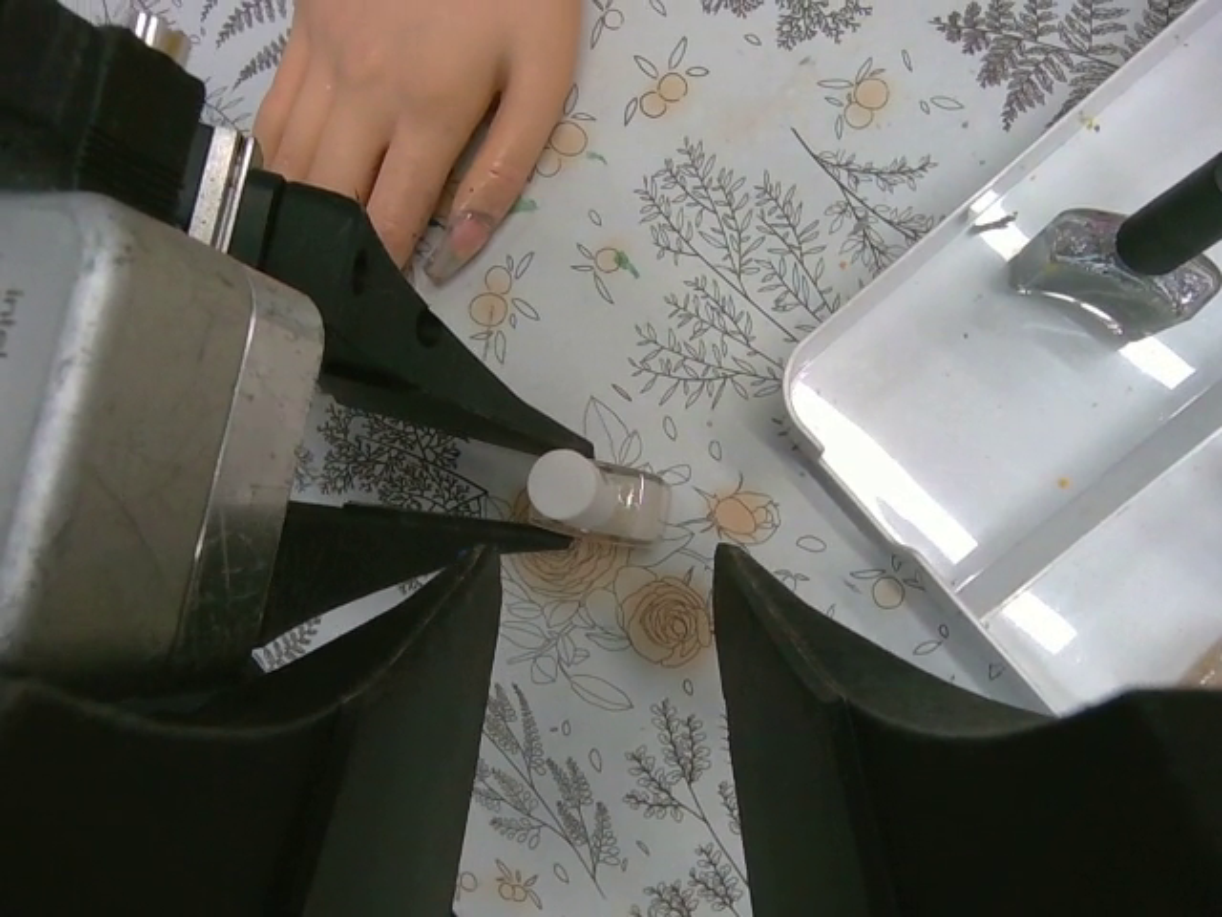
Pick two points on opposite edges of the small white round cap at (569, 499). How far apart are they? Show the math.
Physical size ≈ 1.5 cm
Opposite edges: (562, 523), (583, 457)
Size in pixels = √((583 - 562)² + (523 - 457)²) = 69 px
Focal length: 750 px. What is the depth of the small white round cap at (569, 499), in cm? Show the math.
Distance = focal length · physical size / size in pixels = 750 · 1.5 / 69 = 16.3 cm
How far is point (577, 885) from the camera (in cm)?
22.9
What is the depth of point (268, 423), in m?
0.071
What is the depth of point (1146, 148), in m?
0.208
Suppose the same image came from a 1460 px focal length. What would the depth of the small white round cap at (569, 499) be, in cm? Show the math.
Distance = focal length · physical size / size in pixels = 1460 · 1.5 / 69 = 31.7 cm
